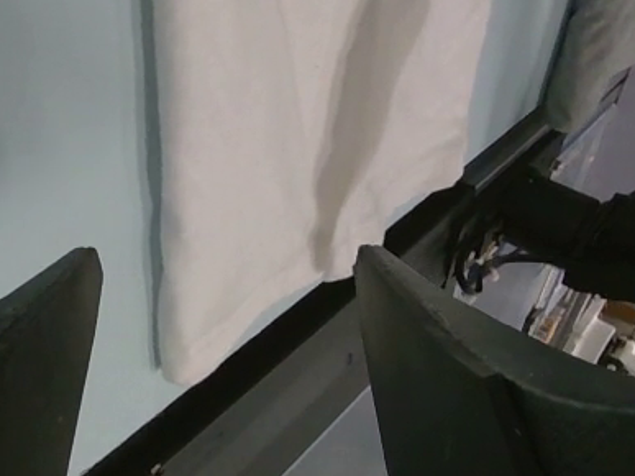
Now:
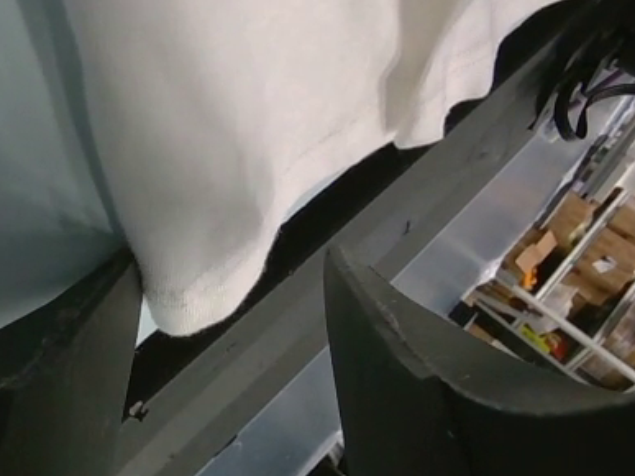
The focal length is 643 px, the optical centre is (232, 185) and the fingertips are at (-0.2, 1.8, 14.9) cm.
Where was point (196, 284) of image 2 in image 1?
[195, 344]
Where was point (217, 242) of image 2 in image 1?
[209, 319]
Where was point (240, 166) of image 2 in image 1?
[228, 278]
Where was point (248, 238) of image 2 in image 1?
[228, 320]
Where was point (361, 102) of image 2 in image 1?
[299, 251]
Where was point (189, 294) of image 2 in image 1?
[190, 350]
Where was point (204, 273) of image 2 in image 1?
[200, 338]
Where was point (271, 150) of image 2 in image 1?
[243, 271]
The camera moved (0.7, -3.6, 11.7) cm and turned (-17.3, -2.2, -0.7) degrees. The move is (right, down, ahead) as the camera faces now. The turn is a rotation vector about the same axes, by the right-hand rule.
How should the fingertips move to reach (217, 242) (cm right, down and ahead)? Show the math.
In image 1: (209, 319)
Lens distortion: small
Without the rotation = (209, 319) rotated by (17.3, 2.2, 0.7) degrees = (234, 123)
Shift in y = 123 − 242 = -119 px
Pixels from centre = 123 − 185 = -62 px
Depth = (focal length × move down − pixels from centre × move ahead) / shift = (643 × (-3.6) − (-62) × 11.7) / (-119) = (-2314.8 − (-725.4)) / (-119) = -1589.4 / (-119) = 13.4 cm
Right of the camera = (x − centre x) × depth / focal length = (217 − 232) × 13.4 / 643 = -0.3 cm
Down from the camera = (y − centre y) × depth / focal length = (242 − 185) × 13.4 / 643 = 1.2 cm
From the fingertips = (right, down, depth) − fingertips = (-0.3, 1.2, 13.4) − (-0.2, 1.8, 14.9) = (-0.1, -0.6, -1.5) cm
Between the fingers? maybe
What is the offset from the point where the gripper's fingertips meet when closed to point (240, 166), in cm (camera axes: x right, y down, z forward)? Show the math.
In image 1: (228, 278)
Lens distortion: small
Without the rotation = (228, 278) rotated by (17.3, 2.2, 0.7) degrees = (253, 82)
Shift in y = 82 − 166 = -84 px
Pixels from centre = 82 − 185 = -103 px
Depth = (focal length × move down − pixels from centre × move ahead) / shift = (643 × (-3.6) − (-103) × 11.7) / (-84) = (-2314.8 − (-1205.1)) / (-84) = -1109.7 / (-84) = 13.2 cm
Right of the camera = (x − centre x) × depth / focal length = (240 − 232) × 13.2 / 643 = 0.2 cm
Down from the camera = (y − centre y) × depth / focal length = (166 − 185) × 13.2 / 643 = -0.4 cm
From the fingertips = (right, down, depth) − fingertips = (0.2, -0.4, 13.2) − (-0.2, 1.8, 14.9) = (0.4, -2.2, -1.7) cm
Between the fingers? no
